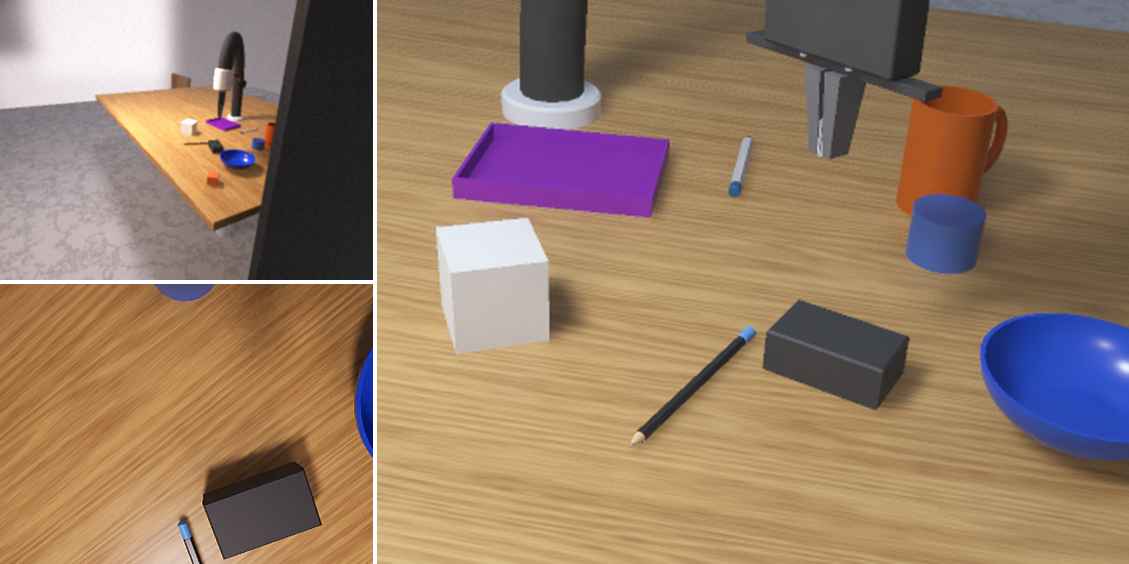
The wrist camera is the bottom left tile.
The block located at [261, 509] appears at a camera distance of 231 mm.
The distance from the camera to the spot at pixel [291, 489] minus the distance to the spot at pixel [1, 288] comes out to -37 mm.
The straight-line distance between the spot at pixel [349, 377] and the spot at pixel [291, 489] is 99 mm.
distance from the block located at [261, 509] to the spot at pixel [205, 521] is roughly 54 mm
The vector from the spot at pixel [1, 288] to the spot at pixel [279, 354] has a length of 204 mm.
